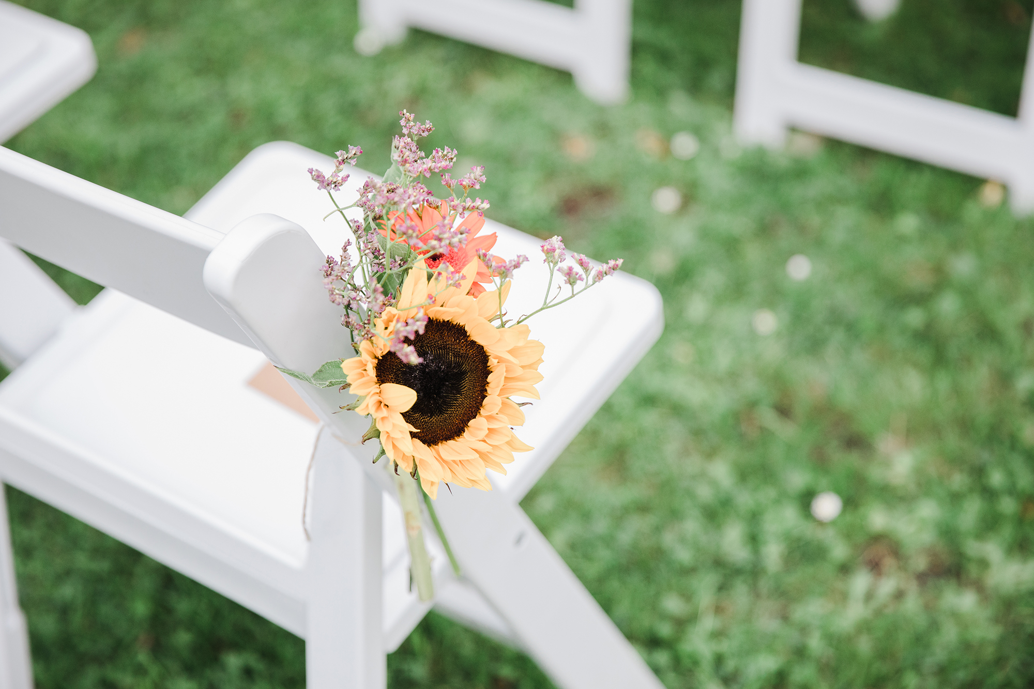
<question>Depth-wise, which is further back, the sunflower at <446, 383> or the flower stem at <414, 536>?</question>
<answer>flower stem</answer>
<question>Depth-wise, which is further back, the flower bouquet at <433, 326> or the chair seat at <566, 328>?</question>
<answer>chair seat</answer>
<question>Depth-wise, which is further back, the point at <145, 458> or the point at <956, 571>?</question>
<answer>point at <956, 571></answer>
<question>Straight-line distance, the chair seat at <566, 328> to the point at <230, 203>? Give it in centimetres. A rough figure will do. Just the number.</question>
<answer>30</answer>
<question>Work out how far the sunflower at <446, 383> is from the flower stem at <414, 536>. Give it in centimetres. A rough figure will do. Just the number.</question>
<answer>16</answer>
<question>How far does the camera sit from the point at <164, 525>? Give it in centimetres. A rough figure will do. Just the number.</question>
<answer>98</answer>
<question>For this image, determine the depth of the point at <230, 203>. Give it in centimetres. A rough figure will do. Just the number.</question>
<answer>111</answer>
